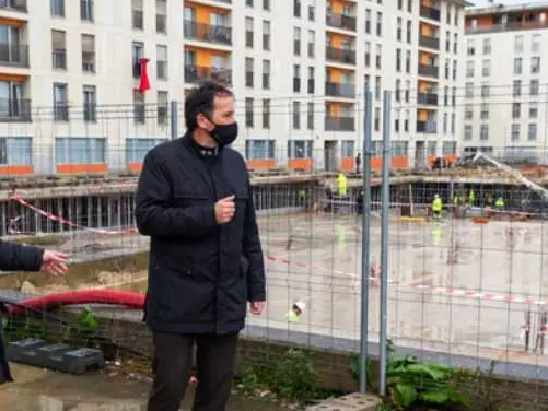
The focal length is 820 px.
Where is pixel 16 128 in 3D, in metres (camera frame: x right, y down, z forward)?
(-10.56, -3.15, 34.06)

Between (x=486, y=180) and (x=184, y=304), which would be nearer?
(x=184, y=304)

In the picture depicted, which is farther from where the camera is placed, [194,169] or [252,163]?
[252,163]

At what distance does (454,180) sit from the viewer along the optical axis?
793 centimetres

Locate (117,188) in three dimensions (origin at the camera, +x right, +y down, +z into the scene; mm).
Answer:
(-2745, -292, 14466)

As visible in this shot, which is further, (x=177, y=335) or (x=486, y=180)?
(x=486, y=180)

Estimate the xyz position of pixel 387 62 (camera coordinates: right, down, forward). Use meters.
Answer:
(8.38, -10.47, 60.31)

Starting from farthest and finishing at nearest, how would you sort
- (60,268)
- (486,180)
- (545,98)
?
(486,180) → (545,98) → (60,268)

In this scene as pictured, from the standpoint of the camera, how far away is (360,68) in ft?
188

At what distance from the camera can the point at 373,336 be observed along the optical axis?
28.9 feet

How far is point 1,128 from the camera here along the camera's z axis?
1309 inches

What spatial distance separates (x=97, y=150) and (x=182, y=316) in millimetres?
13134

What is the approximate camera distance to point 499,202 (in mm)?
8439

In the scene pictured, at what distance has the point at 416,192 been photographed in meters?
8.56

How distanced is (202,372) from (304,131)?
8.54m

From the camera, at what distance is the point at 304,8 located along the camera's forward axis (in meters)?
51.8

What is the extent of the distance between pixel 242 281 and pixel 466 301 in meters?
17.1

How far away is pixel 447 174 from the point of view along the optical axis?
26.1 feet

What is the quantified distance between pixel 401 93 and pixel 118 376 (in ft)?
9.91

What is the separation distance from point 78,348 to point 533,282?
1941cm

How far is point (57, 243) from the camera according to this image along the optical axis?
1517 centimetres

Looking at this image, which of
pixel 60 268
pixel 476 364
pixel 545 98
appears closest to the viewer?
pixel 60 268

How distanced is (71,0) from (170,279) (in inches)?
1405
